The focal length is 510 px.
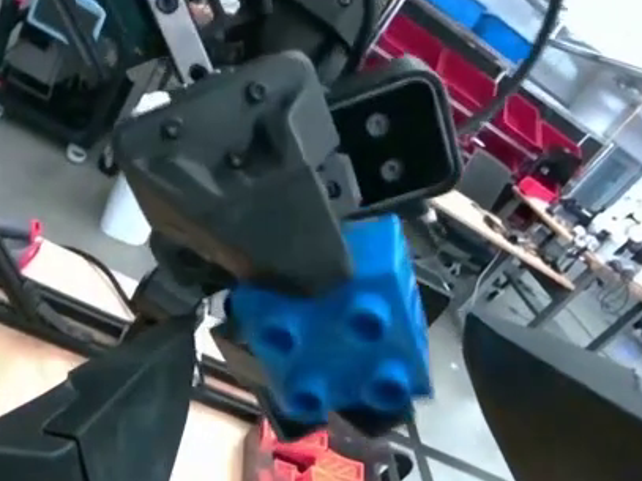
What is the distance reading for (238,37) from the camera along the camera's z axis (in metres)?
0.164

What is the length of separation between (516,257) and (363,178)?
353.3 cm

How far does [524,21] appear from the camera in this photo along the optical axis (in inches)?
183.96

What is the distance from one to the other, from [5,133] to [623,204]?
145.09 inches

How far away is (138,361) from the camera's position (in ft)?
0.250

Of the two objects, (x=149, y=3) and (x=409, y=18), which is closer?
(x=149, y=3)

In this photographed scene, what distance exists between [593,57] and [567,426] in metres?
5.563

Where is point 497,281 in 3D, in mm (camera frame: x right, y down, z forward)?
(1426, 335, 4265)

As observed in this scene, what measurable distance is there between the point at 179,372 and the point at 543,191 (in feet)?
15.383

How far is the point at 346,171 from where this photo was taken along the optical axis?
18.9 centimetres

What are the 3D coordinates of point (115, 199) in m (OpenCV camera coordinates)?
(-0.934, -0.186, 2.241)

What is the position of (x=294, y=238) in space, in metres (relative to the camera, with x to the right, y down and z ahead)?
(-0.006, 0.000, 0.107)

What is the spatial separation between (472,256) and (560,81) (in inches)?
82.13

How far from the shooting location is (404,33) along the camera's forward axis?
13.902ft

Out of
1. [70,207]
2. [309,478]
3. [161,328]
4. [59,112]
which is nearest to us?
[161,328]

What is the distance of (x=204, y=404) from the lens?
683 mm

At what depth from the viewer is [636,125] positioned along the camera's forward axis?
476.5 centimetres

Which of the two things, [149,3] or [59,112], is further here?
[59,112]

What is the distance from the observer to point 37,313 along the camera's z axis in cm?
58.6

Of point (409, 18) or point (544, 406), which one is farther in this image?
point (409, 18)

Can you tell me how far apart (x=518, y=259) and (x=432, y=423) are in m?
1.470

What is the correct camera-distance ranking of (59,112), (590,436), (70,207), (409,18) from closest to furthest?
(590,436) < (70,207) < (59,112) < (409,18)

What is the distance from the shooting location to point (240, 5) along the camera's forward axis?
159 millimetres
